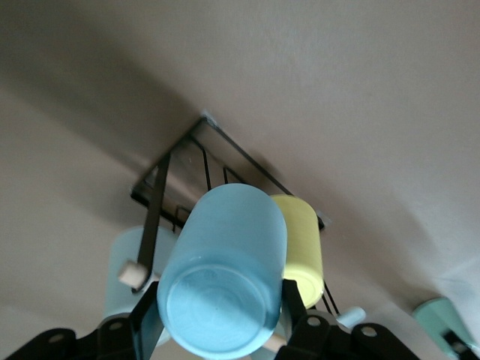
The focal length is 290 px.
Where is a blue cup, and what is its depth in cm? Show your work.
Location: (220, 285)
Edges: (167, 264), (281, 277)
Apparent size = sqrt((281 - 167)^2 + (277 - 264)^2) = 115 px
Actual size: about 5.2 cm
Distance = focal length * actual size / apparent size = 290 * 5.2 / 115 = 13.1 cm
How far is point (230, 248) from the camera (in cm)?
12.7
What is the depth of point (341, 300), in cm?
53.6
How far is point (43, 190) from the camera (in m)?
0.336
